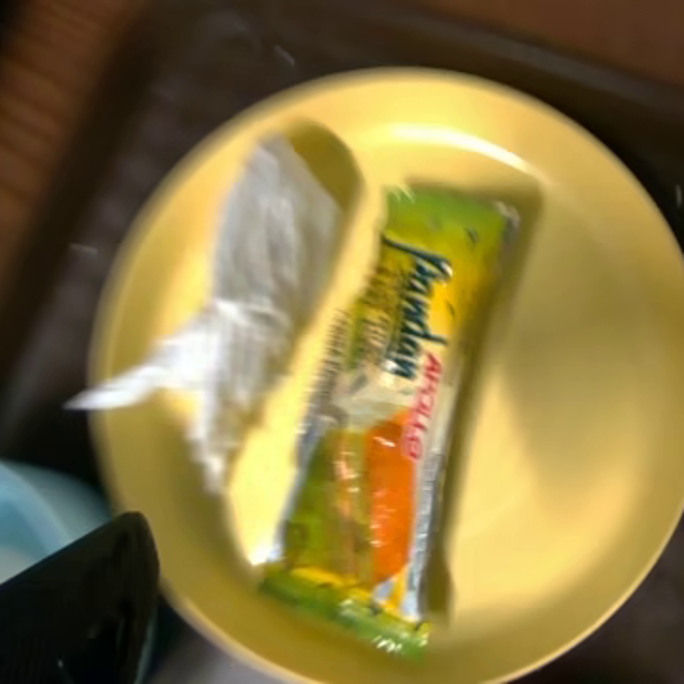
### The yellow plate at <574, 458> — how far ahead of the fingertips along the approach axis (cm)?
8.5

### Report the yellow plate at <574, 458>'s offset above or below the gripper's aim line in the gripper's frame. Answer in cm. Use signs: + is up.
-4.0

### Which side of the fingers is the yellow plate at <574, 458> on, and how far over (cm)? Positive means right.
5.0

